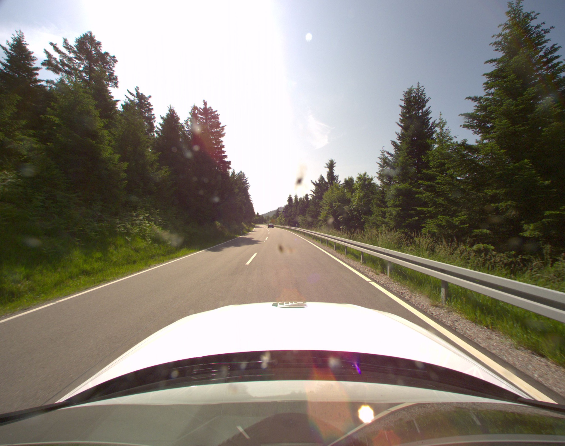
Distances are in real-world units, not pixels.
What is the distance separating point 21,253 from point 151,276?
420 cm

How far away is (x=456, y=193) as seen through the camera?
38.0ft

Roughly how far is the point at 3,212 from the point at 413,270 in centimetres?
1273

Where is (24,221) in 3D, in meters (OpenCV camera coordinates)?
(-9.43, -0.01, 7.61)

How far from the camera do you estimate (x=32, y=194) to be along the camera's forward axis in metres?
8.86

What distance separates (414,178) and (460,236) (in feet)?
29.5

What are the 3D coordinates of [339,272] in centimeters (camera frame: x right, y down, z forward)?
(157, 151, 632)

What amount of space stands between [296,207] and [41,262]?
7247 centimetres

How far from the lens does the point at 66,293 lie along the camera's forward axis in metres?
5.35

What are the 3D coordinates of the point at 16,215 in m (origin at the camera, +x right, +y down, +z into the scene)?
(-9.37, -0.21, 7.34)

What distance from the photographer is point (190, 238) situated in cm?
1808

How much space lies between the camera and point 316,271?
6.48 metres

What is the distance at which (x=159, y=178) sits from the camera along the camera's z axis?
19305 millimetres

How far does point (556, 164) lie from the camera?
8765mm

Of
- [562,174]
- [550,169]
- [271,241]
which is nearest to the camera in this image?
[562,174]

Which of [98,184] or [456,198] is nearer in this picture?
[98,184]

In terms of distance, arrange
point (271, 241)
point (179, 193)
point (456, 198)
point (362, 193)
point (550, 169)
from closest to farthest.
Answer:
point (550, 169), point (456, 198), point (271, 241), point (179, 193), point (362, 193)

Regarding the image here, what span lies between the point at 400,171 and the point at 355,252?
32.8 ft

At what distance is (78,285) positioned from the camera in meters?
6.09

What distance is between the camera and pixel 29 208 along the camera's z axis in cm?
862

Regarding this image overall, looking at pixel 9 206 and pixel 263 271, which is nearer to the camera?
pixel 263 271

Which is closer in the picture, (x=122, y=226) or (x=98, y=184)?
(x=122, y=226)

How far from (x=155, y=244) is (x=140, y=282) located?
25.5ft
